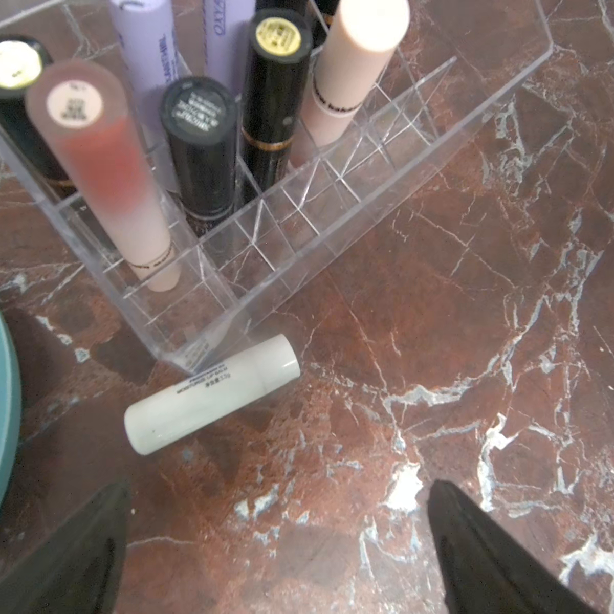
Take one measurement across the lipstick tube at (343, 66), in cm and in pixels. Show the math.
Real span ~ 1.8 cm
Endpoints: (318, 57), (376, 79)
Span in pixels = sqrt((376 - 318)**2 + (79 - 57)**2) = 62 px
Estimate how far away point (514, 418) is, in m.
0.17
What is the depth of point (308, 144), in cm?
13.3
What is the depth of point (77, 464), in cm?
13.5
